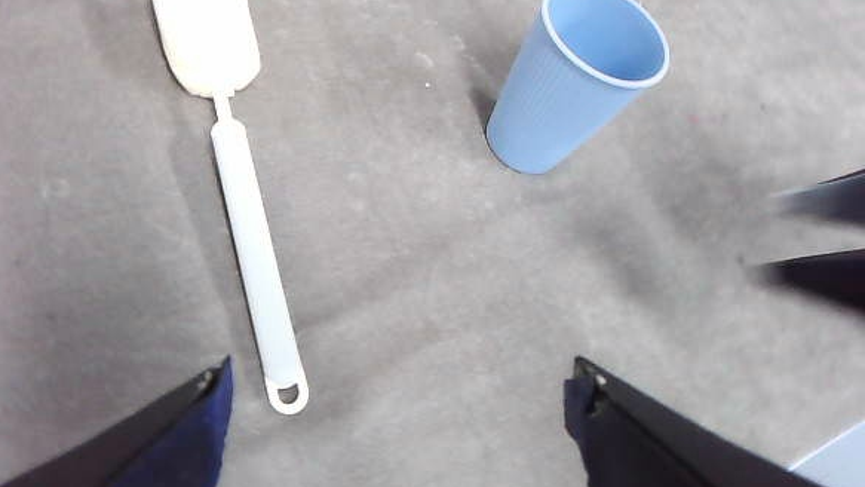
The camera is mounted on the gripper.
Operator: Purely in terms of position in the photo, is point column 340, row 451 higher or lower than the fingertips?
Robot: lower
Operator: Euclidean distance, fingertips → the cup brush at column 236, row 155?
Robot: 26.5 centimeters
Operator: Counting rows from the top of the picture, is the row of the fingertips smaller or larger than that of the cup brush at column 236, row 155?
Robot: larger
